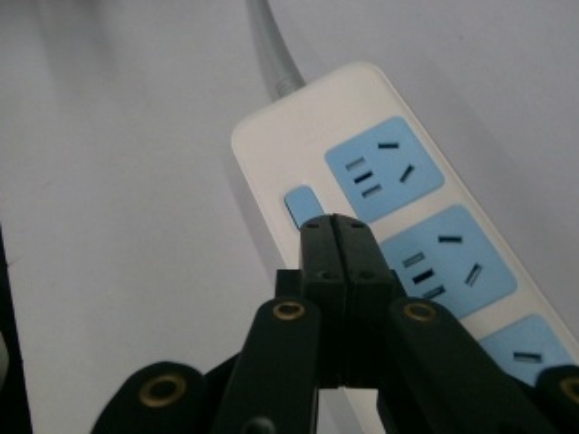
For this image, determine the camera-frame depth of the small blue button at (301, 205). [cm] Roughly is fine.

About 15 cm

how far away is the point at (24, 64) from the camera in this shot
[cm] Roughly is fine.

About 25 cm

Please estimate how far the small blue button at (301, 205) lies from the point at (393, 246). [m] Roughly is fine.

About 0.04 m

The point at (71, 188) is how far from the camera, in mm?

About 213 mm

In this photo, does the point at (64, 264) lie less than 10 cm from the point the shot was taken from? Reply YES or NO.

NO

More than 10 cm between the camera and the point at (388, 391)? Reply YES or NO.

NO

